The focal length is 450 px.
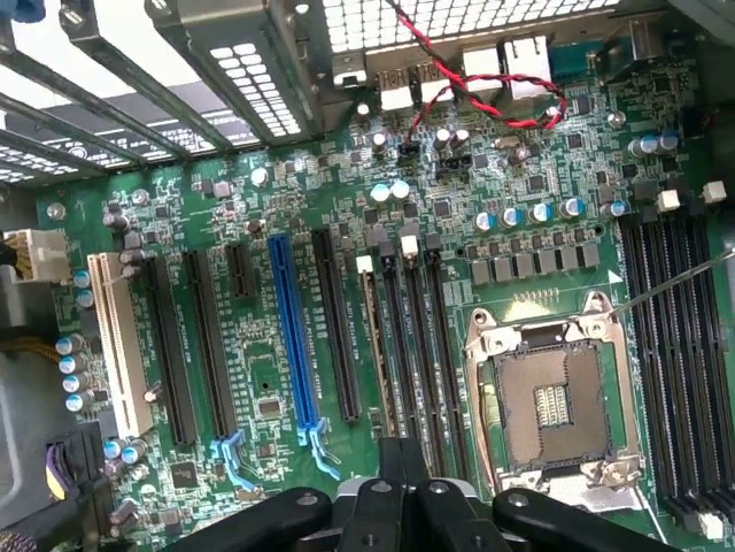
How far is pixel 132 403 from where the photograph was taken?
20.7cm

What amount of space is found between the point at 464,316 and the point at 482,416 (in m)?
0.05

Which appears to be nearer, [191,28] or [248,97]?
[191,28]

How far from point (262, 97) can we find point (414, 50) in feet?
0.22

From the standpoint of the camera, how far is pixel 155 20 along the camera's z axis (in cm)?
10.7

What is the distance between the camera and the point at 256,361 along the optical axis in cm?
22.0

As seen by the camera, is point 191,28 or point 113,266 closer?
point 191,28

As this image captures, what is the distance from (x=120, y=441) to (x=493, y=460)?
181 millimetres

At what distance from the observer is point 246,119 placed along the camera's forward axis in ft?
0.57

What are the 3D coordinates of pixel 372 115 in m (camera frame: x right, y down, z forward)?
(0.003, -0.079, 0.214)

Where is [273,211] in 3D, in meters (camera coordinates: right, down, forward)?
(-0.045, -0.034, 0.218)

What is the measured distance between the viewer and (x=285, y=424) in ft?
0.73

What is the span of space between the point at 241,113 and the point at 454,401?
157mm

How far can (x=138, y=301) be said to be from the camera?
0.22m

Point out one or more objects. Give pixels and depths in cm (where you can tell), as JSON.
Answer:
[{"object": "red-black wire", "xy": [486, 108]}, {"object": "CPU socket", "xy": [551, 403], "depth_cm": 21.8}, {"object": "ram", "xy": [380, 355], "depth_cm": 21.1}]

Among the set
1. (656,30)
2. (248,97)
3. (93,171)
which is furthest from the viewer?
(93,171)

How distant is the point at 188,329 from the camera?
0.22m

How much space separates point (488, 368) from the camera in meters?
0.22
